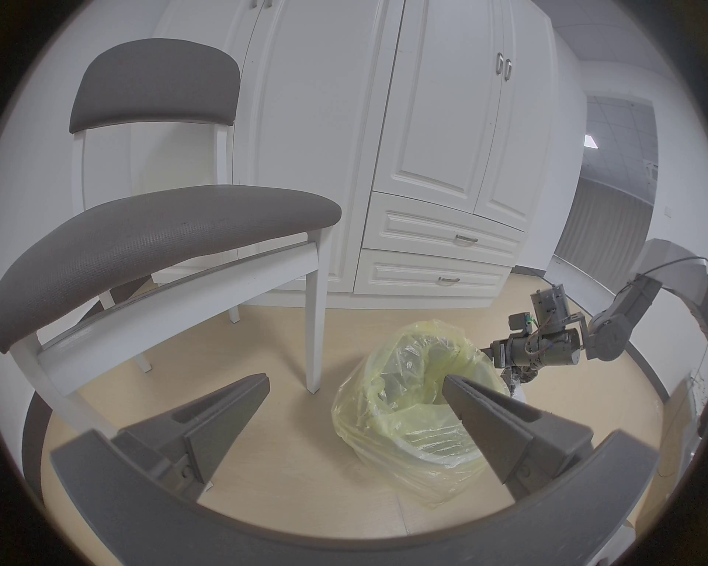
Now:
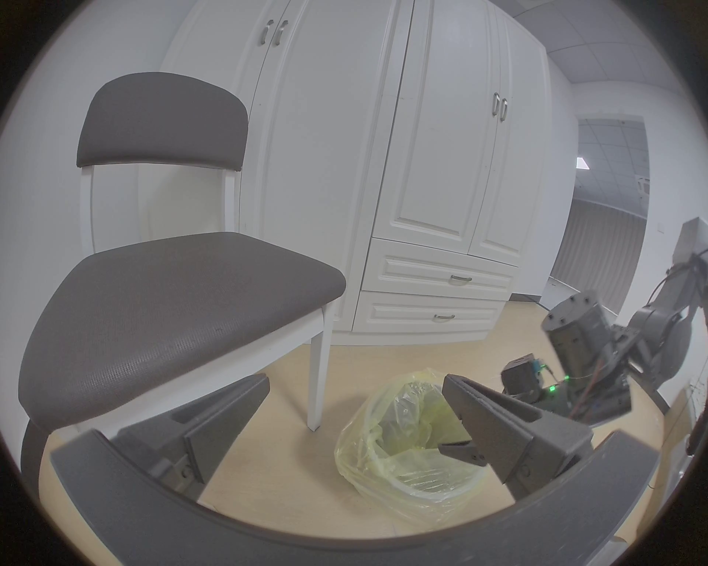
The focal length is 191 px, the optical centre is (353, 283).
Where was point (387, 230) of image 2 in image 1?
[388, 184]
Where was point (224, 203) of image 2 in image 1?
[216, 157]
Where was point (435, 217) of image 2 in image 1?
[439, 172]
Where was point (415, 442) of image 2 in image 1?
[421, 399]
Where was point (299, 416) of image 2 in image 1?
[298, 377]
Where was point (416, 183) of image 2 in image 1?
[417, 135]
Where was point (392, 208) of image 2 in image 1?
[393, 160]
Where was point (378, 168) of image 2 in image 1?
[377, 119]
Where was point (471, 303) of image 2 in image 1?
[476, 267]
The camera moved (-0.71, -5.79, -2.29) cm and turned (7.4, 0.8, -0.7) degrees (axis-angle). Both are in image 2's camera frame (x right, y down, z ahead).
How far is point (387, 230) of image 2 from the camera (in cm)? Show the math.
Match in image 1: (388, 184)
Lens distortion: too large to triangulate
Estimated depth ≈ 57.8 cm
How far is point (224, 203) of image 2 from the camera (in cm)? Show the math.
Match in image 1: (216, 157)
Lens distortion: too large to triangulate
Estimated depth ≈ 39.9 cm
